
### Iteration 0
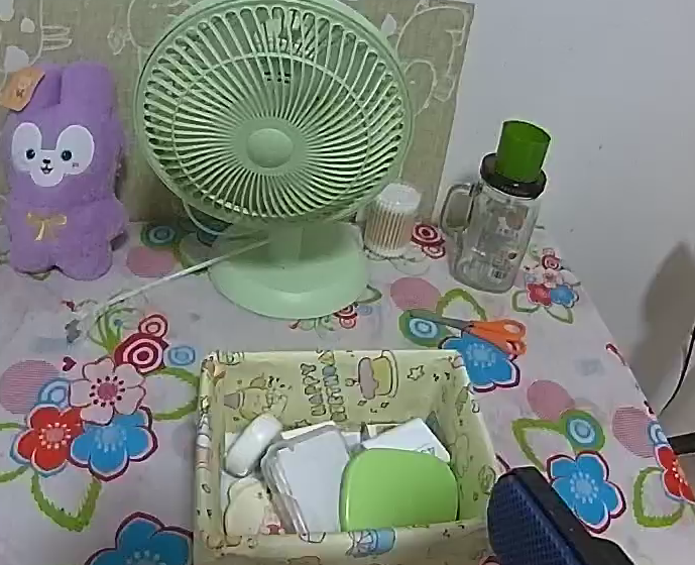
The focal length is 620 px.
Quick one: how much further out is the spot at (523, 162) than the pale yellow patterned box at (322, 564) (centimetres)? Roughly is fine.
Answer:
around 26 cm
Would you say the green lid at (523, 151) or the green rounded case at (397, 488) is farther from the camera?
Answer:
the green lid
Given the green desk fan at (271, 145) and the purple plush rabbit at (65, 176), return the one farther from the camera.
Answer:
the purple plush rabbit

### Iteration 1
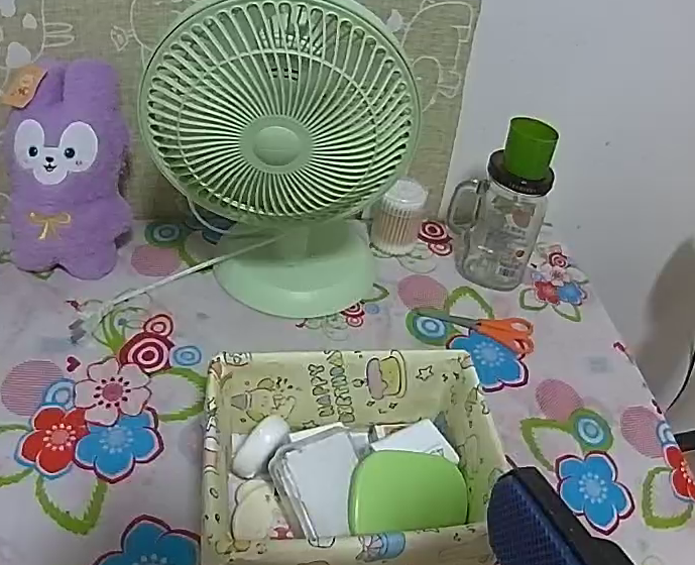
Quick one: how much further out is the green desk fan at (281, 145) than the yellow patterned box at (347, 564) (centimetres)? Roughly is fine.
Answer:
around 10 cm
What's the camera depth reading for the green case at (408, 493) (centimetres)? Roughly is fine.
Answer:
around 41 cm
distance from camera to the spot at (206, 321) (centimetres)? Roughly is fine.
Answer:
around 60 cm
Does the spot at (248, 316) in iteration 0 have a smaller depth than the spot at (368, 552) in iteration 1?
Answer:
no
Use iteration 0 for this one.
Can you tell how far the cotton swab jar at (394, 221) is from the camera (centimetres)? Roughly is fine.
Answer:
around 70 cm
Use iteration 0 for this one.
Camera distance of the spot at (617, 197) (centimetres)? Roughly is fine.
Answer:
around 85 cm
